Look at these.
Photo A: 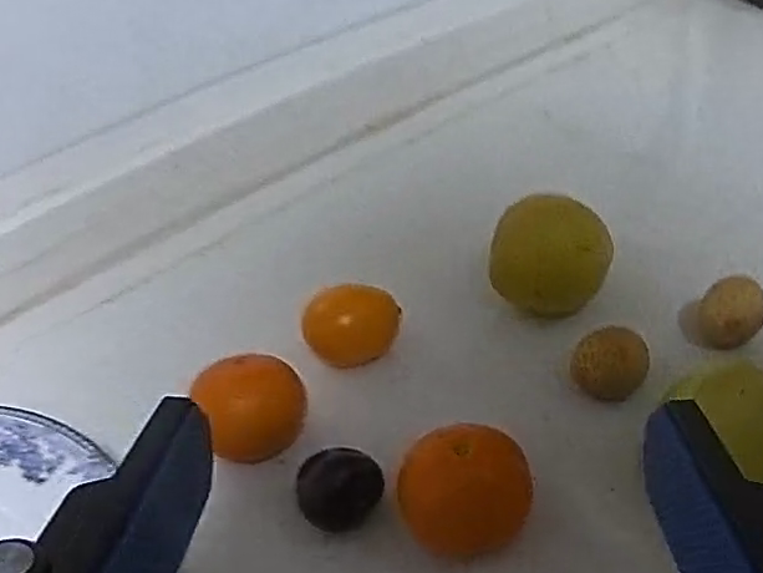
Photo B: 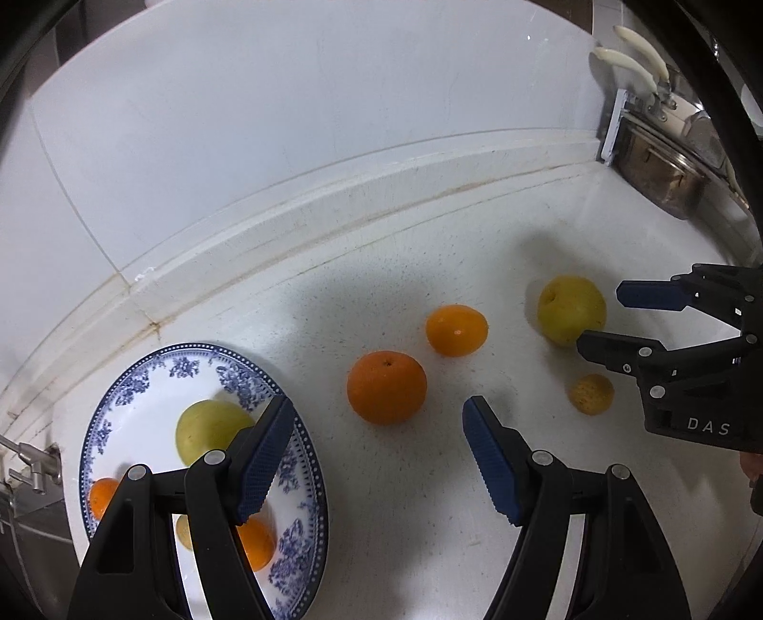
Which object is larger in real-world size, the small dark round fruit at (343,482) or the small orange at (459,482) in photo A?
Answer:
the small orange
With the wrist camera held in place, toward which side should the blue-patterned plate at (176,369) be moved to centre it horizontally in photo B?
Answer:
right
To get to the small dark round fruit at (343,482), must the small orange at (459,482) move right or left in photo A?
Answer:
left
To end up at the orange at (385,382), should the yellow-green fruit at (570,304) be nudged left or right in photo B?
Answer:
left
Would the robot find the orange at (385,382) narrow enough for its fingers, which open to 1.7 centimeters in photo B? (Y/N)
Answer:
N
